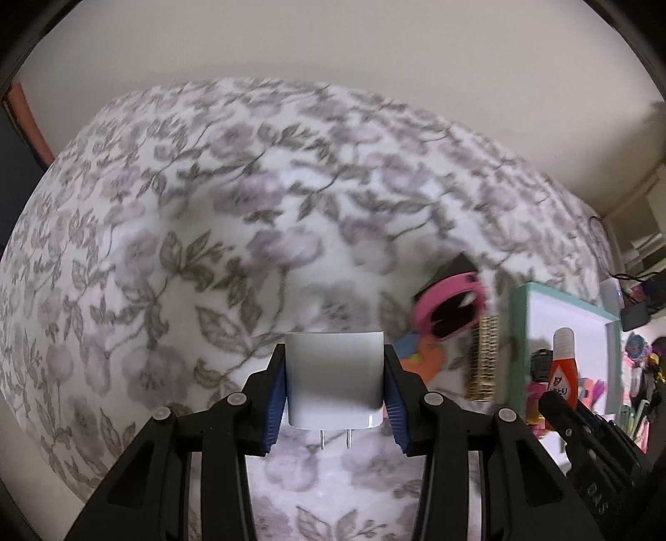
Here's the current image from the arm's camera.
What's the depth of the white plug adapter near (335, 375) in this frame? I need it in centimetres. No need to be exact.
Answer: 10
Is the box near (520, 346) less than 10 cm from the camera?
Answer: Nope
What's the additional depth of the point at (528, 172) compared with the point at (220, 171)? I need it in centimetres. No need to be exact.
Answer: 7
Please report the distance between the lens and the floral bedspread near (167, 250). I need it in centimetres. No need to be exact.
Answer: 21
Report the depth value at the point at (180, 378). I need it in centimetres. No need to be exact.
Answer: 17
